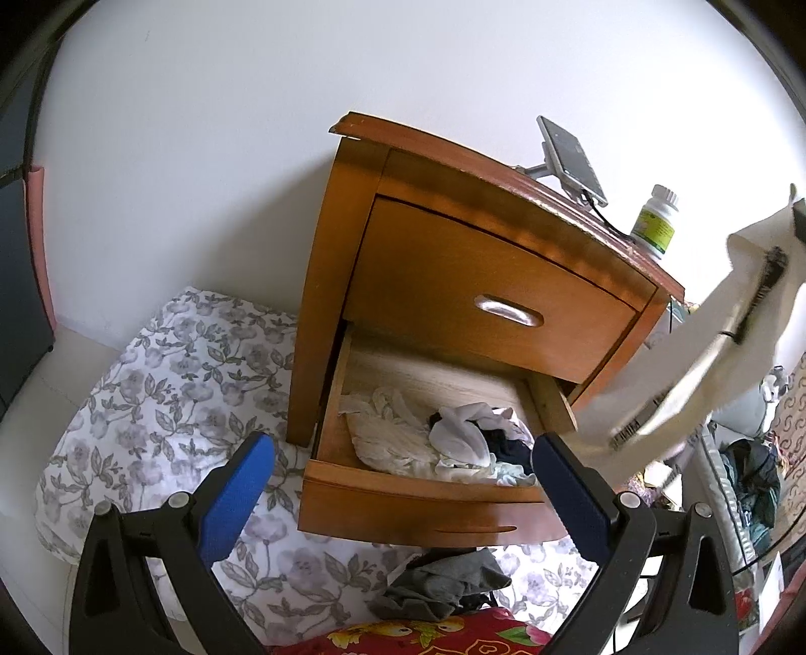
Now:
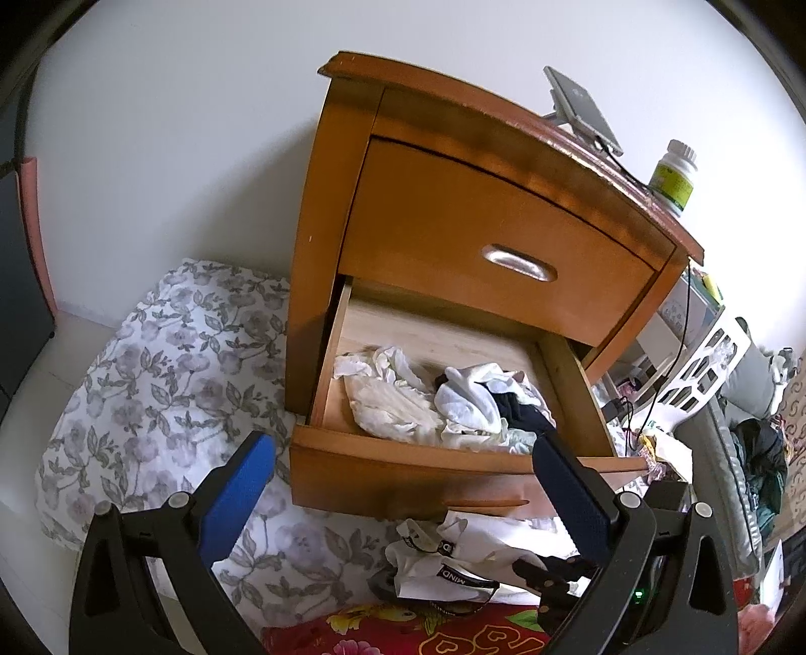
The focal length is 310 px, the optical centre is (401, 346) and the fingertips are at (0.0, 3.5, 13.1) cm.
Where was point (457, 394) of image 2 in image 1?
[450, 431]
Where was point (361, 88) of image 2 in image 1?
[368, 149]
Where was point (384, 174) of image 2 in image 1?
[387, 229]
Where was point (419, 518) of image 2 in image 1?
[415, 544]
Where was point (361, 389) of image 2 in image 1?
[362, 426]
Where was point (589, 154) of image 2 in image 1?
[575, 211]
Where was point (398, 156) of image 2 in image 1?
[400, 214]
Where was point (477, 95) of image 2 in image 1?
[473, 159]
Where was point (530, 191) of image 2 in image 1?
[519, 245]
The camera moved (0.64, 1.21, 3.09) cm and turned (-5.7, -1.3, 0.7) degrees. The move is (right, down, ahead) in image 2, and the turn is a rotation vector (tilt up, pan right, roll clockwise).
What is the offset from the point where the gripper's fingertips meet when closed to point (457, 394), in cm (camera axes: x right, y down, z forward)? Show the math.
Match in image 1: (450, 431)
Lens distortion: small
With the camera's turn undone = (450, 431) rotated by (5.7, 1.3, -0.7) degrees = (457, 398)
Shift in y = 398 - 394 = 4 px, too small to triangulate
Depth by eye ≈ 31.4 cm
Right of the camera ≈ 5.8 cm
Down from the camera ≈ 5.0 cm
Offset = (right, down, depth) - fingertips = (5.8, 5.0, 31.4) - (0.0, 3.5, 13.1) = (5.8, 1.5, 18.3) cm
Between the fingers? no
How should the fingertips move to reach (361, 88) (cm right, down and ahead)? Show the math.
Match in image 1: (368, 149)
Lens distortion: too large to triangulate
Depth by eye ≈ 18.4 cm
Right of the camera ≈ -3.3 cm
Down from the camera ≈ -20.9 cm
Offset = (right, down, depth) - fingertips = (-3.3, -20.9, 18.4) - (0.0, 3.5, 13.1) = (-3.3, -24.4, 5.3) cm
Between the fingers? no
